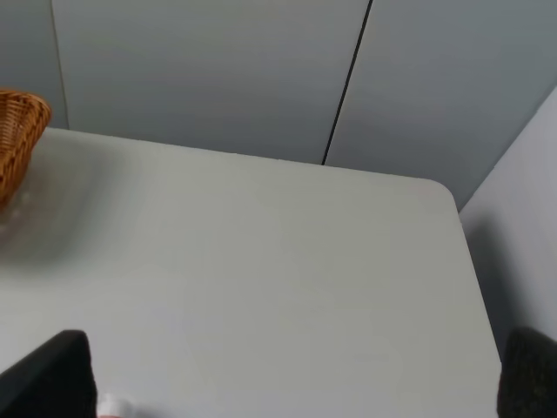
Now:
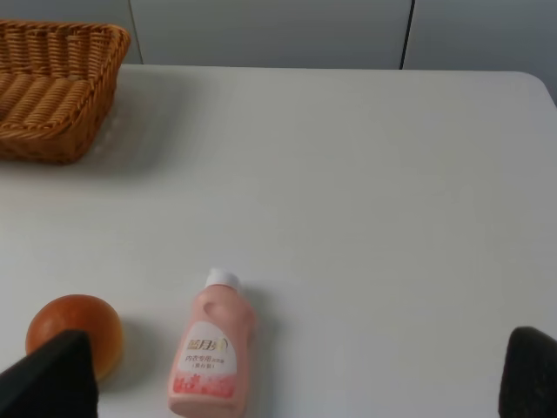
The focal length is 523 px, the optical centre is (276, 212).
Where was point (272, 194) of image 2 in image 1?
[182, 298]
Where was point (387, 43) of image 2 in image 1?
[315, 131]
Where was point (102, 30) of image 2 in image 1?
[20, 100]
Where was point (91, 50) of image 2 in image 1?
[7, 118]
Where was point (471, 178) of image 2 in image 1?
[374, 295]
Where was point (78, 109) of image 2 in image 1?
out of view
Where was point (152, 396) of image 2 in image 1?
out of view
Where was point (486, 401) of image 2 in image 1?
out of view
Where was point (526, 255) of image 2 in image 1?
[414, 386]
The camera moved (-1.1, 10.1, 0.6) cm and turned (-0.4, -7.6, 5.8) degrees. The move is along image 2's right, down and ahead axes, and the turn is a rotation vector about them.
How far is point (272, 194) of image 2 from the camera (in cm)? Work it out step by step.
Match in image 1: (182, 298)
Lens distortion: small
Corrected for the turn = (182, 298) rotated by (0.4, 7.6, -5.8) degrees = (261, 299)
Shift in y = 299 - 194 = 105 px
Pixels from centre = 299 - 212 = 87 px
Depth = (focal length × move down - pixels from centre × move ahead) / shift = (523 × 10.1 - 87 × 0.6) / 105 = (5282.3 - 52.2) / 105 = 5230.1 / 105 = 49.8 cm
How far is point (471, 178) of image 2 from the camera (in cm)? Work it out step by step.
Match in image 1: (374, 295)
Lens distortion: small
Corrected for the turn = (374, 295) rotated by (0.4, 7.6, -5.8) degrees = (456, 280)
Shift in y = 280 - 178 = 102 px
Pixels from centre = 280 - 212 = 68 px
Depth = (focal length × move down - pixels from centre × move ahead) / shift = (523 × 10.1 - 68 × 0.6) / 102 = (5282.3 - 40.8) / 102 = 5241.5 / 102 = 51.4 cm
